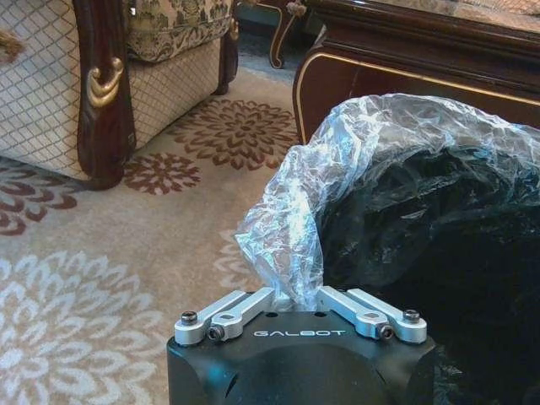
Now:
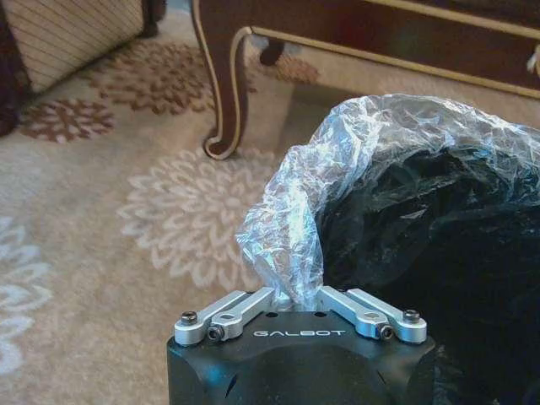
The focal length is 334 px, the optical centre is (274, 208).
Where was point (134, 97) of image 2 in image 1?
[214, 152]
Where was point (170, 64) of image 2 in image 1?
[241, 120]
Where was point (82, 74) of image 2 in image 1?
[169, 130]
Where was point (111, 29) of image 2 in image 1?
[196, 91]
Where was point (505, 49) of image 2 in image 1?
out of view
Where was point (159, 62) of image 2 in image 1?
[232, 117]
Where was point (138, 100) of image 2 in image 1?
[219, 155]
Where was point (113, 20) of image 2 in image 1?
[198, 83]
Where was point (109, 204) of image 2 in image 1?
[206, 256]
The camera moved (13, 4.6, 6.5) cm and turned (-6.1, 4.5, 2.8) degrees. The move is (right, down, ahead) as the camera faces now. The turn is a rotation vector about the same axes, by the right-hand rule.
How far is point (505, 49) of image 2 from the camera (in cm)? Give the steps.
Same point in image 1: out of view, so can't triangulate
Estimated depth ~ 58.4 cm
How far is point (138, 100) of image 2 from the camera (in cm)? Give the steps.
Same point in image 1: (219, 155)
Lens distortion: small
Corrected for the turn = (219, 155) rotated by (6.1, -4.5, -2.8) degrees = (187, 120)
Parallax in x = 187 - 138 = 49 px
Pixels from centre = 187 - 274 = -87 px
Depth = (focal length * move right - pixels from centre * move ahead) / parallax = (334 * 13 - (-87) * 6.5) / 49 = (4342 - (-565.5)) / 49 = 4907.5 / 49 = 100.2 cm
